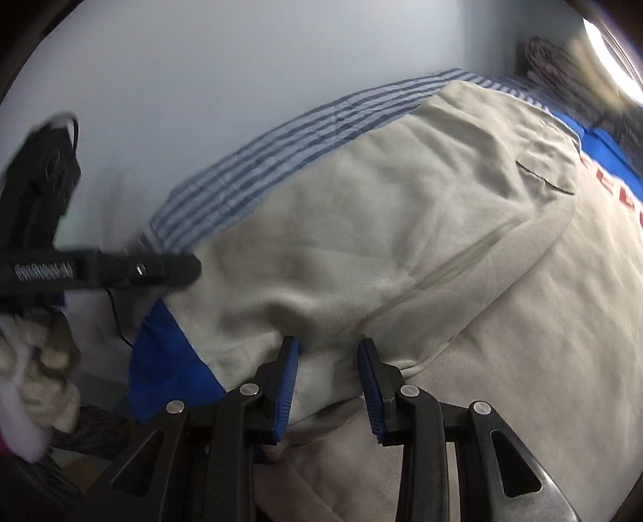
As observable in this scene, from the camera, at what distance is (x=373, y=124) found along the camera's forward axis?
218 millimetres

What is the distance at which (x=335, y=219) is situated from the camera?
0.155 meters

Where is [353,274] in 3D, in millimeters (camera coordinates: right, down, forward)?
(17, -1, 139)

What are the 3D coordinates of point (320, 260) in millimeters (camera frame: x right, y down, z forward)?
(-2, -9, 145)

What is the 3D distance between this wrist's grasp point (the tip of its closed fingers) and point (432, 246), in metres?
0.085

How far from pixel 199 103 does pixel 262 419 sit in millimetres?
269

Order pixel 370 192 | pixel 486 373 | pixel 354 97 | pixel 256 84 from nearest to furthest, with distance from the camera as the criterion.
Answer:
1. pixel 486 373
2. pixel 370 192
3. pixel 256 84
4. pixel 354 97

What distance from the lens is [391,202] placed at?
0.154 metres

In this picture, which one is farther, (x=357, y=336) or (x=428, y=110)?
(x=428, y=110)

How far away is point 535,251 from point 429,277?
9.0cm

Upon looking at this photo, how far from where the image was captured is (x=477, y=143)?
168 mm

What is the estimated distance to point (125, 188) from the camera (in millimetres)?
183

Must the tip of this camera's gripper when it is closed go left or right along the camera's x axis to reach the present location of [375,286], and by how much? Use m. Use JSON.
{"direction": "right", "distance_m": 0.028}

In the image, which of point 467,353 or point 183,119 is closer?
point 467,353

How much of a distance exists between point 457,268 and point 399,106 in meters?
0.222

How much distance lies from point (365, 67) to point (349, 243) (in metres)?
0.317

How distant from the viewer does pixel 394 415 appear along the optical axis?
0.070m

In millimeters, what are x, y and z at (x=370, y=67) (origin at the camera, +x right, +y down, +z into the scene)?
(72, -314, 268)

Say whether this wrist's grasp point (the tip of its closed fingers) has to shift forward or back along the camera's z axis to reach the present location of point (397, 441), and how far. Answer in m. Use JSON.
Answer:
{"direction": "back", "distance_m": 0.065}

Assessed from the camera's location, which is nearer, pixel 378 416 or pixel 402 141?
pixel 378 416

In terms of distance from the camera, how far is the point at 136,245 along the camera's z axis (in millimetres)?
227

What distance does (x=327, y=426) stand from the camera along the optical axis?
0.117 meters

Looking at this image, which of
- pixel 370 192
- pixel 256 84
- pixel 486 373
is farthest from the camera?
pixel 256 84

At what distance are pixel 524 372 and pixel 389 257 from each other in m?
0.116

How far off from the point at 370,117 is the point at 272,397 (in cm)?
26.9

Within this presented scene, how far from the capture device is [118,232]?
203mm

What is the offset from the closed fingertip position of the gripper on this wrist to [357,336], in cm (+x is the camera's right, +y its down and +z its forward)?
(1.7, -0.5, -0.2)
